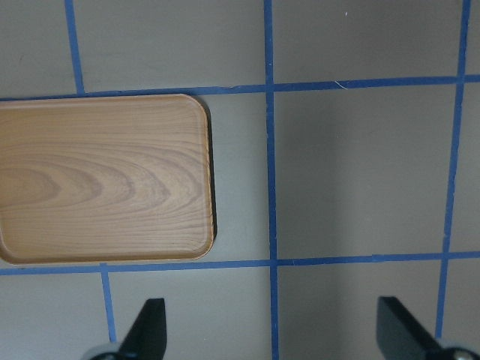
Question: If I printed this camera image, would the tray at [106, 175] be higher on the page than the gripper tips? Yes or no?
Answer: Yes

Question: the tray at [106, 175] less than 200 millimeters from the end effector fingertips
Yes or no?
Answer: No

